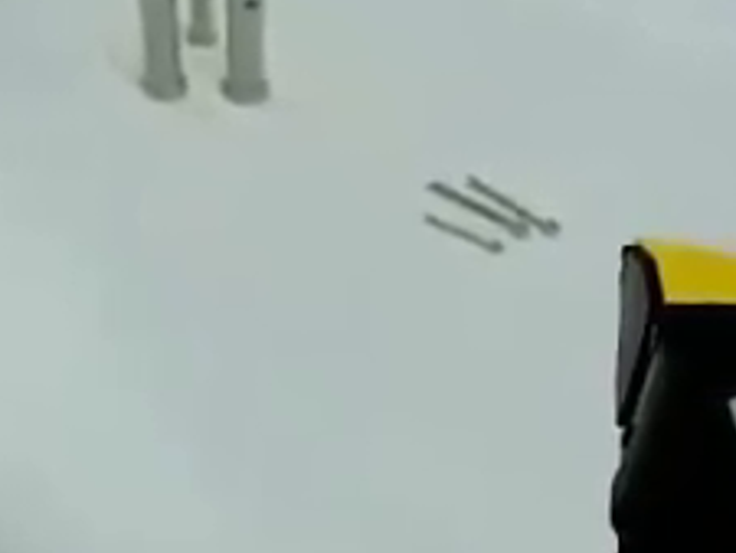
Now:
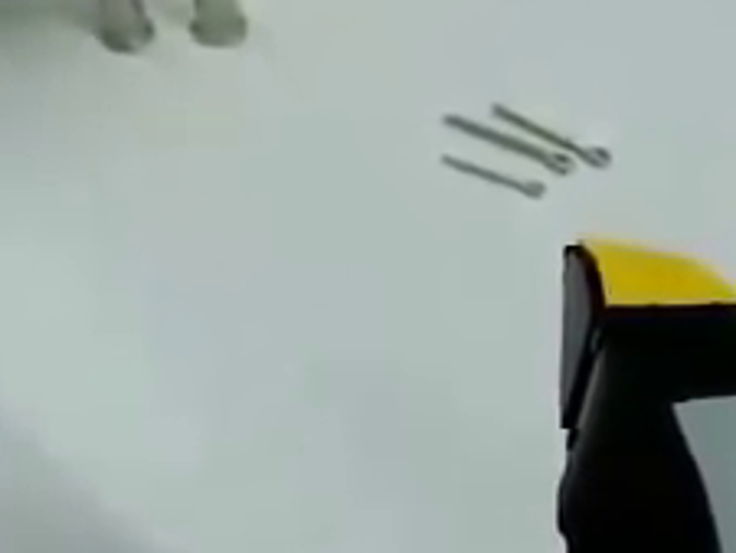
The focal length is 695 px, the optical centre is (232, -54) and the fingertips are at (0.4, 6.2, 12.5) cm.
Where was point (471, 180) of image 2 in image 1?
[447, 238]
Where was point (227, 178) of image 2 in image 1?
[245, 215]
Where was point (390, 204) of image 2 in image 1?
[380, 249]
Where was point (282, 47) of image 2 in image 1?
[298, 109]
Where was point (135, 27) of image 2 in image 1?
[171, 81]
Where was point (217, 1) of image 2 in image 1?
[247, 66]
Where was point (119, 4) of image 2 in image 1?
[162, 61]
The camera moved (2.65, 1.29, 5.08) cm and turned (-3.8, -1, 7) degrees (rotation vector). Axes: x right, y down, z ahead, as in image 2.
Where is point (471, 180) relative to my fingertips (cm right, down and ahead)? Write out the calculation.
Same point in image 1: (447, 238)
Lens distortion: too large to triangulate
Depth: about 22.2 cm
Right of the camera: about 8.3 cm
Down from the camera: about 8.1 cm
From the fingertips = (right, down, depth) - fingertips = (8.3, 8.1, 22.2) - (0.4, 6.2, 12.5) = (7.9, 1.9, 9.7) cm
Between the fingers? no
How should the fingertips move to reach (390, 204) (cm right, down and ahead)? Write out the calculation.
Same point in image 1: (380, 249)
Lens distortion: too large to triangulate
Depth: about 22.0 cm
Right of the camera: about 5.4 cm
Down from the camera: about 8.8 cm
From the fingertips = (right, down, depth) - fingertips = (5.4, 8.8, 22.0) - (0.4, 6.2, 12.5) = (5.0, 2.6, 9.5) cm
Between the fingers? no
